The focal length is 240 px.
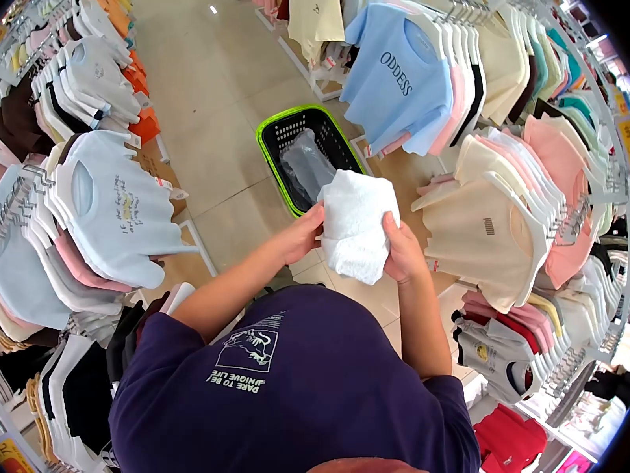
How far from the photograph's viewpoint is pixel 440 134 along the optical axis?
0.55 metres

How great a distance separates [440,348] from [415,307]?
3.98 inches

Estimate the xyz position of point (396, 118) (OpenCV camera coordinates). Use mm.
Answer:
(265, -374, 672)

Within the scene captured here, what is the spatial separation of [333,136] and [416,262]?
0.88 meters

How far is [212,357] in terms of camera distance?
224 mm

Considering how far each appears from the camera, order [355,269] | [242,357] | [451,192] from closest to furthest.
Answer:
[242,357], [355,269], [451,192]

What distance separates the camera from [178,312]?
1.136ft

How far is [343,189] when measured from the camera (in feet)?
1.29

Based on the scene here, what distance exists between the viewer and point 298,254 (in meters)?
0.47

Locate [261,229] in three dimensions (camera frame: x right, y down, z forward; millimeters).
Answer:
(-313, -43, 1403)

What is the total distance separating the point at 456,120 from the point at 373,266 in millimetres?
465

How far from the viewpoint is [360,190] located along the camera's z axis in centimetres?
37.0

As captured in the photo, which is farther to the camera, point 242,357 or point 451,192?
point 451,192

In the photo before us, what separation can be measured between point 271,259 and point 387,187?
230 millimetres

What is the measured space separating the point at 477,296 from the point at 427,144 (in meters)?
0.67

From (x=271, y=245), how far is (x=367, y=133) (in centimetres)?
72.1

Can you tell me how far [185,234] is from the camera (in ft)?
4.14

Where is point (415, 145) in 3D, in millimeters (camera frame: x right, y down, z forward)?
(294, -261, 619)

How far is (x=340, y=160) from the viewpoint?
3.757ft

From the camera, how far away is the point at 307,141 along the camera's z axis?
1180mm

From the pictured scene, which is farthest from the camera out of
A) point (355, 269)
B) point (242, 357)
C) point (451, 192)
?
point (451, 192)

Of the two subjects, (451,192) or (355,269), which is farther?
(451,192)
